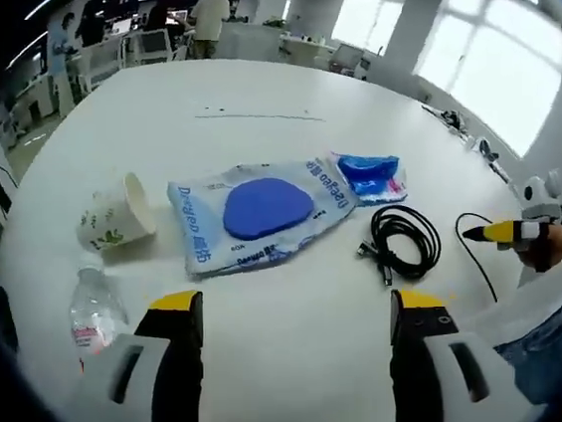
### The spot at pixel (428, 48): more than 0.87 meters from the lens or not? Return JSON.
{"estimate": true}

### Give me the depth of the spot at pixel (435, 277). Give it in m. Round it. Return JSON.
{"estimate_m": 0.22}

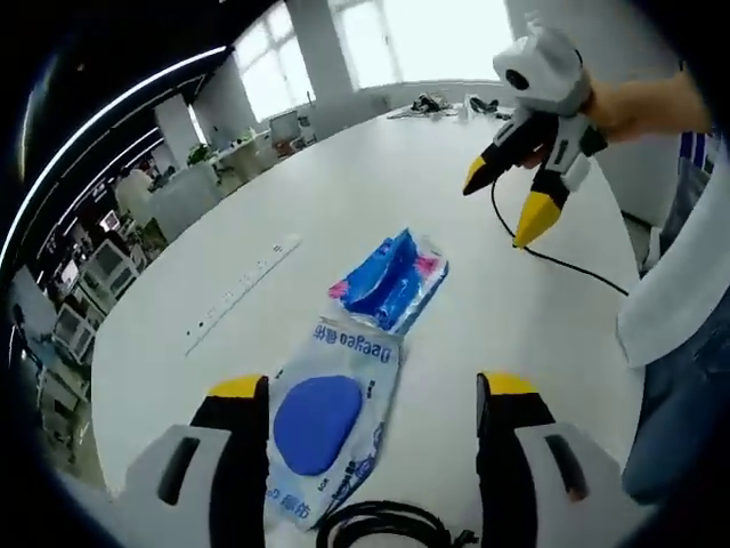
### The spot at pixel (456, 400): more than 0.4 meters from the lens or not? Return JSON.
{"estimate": false}

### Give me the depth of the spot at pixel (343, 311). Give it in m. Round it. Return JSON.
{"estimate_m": 0.25}

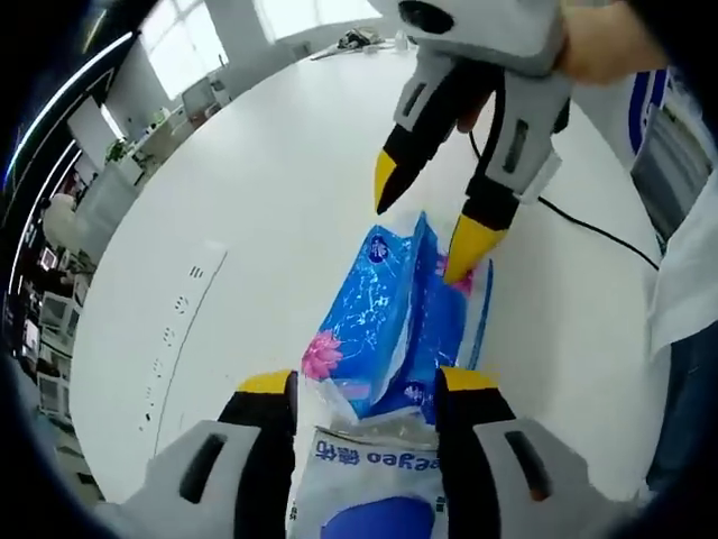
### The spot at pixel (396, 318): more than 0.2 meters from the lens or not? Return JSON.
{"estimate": false}

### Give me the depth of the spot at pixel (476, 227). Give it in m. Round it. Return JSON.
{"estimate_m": 0.11}

